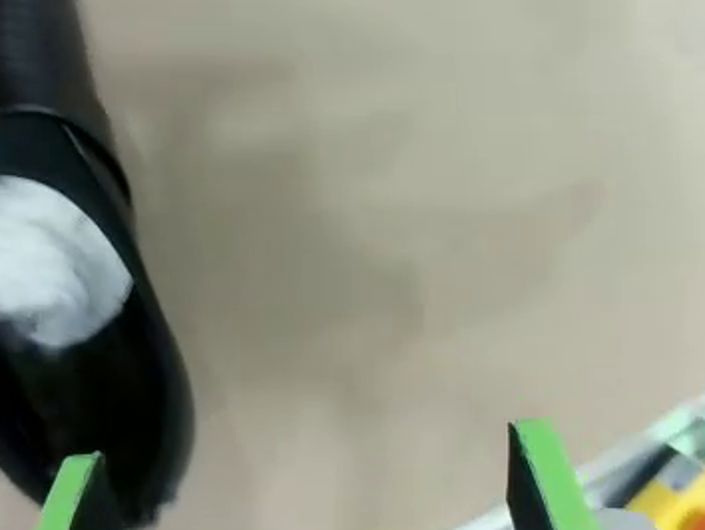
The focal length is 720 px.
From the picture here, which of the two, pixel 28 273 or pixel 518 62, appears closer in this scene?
pixel 28 273

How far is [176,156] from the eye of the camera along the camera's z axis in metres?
0.269

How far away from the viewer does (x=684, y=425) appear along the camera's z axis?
53.7 cm

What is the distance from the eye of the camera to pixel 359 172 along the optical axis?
0.291 meters

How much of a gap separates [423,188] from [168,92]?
0.111 m

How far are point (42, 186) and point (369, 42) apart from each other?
0.160 m

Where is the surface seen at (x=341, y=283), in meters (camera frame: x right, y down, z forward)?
(-0.004, 0.008, 0.296)

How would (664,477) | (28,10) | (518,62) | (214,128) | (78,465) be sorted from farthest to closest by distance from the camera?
(664,477) > (518,62) > (214,128) > (28,10) > (78,465)

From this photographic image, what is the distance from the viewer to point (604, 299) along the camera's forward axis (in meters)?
0.337

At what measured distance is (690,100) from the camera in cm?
33.7

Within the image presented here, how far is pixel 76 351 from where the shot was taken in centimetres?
20.6

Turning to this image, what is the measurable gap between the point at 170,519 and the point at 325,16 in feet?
0.720

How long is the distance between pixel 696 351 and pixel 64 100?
13.11 inches

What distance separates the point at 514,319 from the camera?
32.3 centimetres

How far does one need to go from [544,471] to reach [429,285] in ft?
0.625

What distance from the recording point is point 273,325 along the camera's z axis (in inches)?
11.44

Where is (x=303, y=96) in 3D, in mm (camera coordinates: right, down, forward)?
(-19, -66, 280)

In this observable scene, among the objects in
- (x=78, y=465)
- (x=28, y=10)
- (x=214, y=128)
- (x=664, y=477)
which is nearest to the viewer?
(x=78, y=465)

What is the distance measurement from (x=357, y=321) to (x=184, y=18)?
141 millimetres

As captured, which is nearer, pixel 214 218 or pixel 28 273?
pixel 28 273

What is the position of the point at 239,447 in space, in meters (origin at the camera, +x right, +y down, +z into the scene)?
(-0.047, 0.077, 0.295)

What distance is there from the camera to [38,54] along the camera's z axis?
187 mm

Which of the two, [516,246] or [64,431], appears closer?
[64,431]
